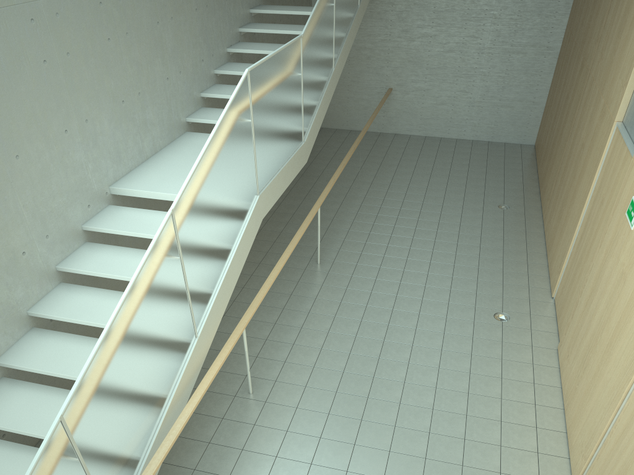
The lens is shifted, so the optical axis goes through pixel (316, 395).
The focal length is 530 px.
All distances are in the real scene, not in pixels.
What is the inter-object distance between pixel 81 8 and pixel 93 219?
5.53 feet

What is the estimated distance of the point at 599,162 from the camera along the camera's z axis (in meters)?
5.49

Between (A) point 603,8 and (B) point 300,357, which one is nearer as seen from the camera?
(B) point 300,357

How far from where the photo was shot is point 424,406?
5169mm

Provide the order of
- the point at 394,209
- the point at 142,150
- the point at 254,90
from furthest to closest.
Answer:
the point at 394,209
the point at 142,150
the point at 254,90

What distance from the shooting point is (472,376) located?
5497 millimetres

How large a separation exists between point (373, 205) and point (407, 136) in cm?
360

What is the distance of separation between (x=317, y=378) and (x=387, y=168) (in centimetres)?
605

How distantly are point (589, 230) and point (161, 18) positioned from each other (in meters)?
5.01

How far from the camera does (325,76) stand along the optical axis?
20.8ft

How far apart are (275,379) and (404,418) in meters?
1.40

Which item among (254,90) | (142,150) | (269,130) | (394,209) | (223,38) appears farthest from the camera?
(394,209)

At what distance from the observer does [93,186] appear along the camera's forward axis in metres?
4.95

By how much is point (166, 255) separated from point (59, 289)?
5.84ft

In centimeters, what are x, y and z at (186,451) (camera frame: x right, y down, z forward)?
(-118, 51, 475)

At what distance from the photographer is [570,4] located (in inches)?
361

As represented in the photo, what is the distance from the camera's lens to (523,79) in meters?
10.1

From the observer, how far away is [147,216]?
5.03 m

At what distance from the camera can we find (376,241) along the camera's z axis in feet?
25.2

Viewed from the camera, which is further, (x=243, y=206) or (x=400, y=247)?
(x=400, y=247)

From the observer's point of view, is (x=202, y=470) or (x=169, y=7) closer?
(x=202, y=470)

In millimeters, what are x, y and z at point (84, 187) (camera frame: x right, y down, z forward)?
(-2135, -1910, 4831)

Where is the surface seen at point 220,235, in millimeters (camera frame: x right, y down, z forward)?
(-775, -1271, 4205)
